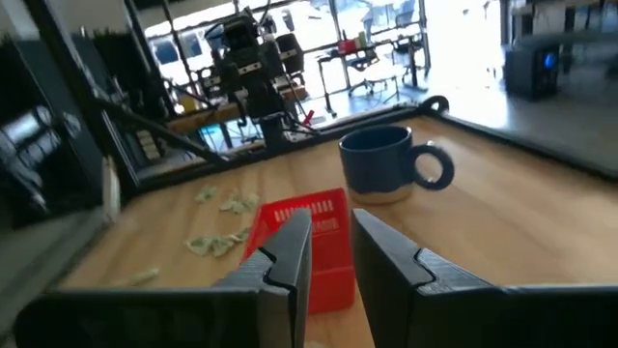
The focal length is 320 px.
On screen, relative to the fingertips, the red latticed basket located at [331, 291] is lower.
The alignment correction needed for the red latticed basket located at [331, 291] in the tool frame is 1 cm to the right and 14 cm down.
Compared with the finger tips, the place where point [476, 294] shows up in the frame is lower.
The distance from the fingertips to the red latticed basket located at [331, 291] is 19 cm.
